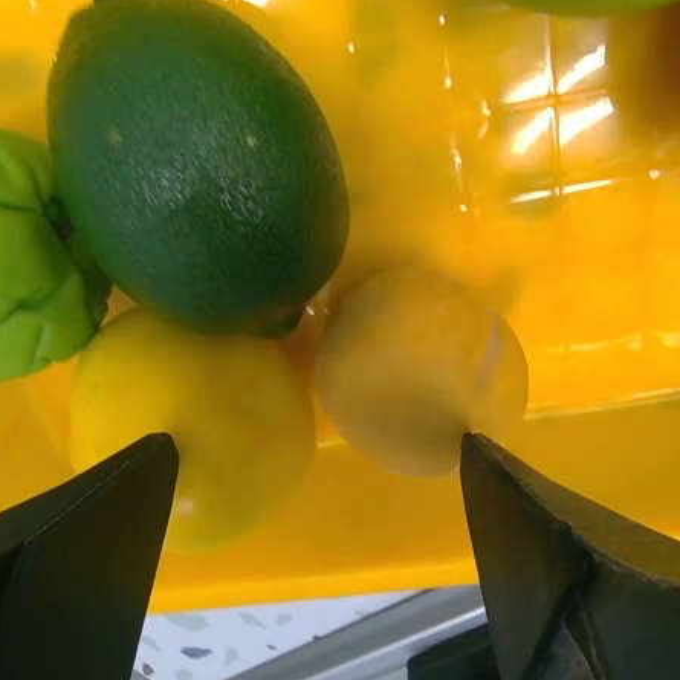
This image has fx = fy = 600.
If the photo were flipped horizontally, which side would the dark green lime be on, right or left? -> Right.
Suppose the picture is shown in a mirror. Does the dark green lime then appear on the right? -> Yes.
